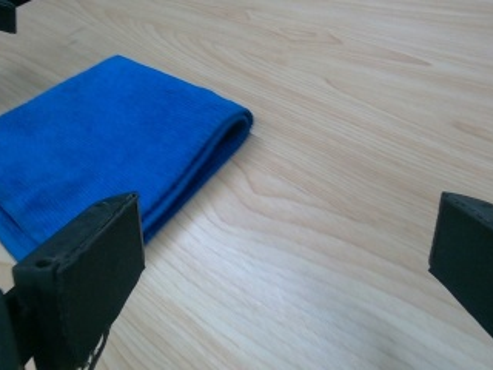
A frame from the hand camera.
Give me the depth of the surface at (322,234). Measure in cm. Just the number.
16.8
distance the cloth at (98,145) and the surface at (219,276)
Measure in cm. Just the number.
12.0
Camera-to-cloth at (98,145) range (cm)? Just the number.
21.6
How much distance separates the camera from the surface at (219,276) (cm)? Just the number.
16.4
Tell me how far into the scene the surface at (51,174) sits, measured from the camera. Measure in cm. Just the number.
20.2
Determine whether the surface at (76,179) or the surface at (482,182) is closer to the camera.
surface at (482,182)
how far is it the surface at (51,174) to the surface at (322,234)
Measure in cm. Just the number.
16.1
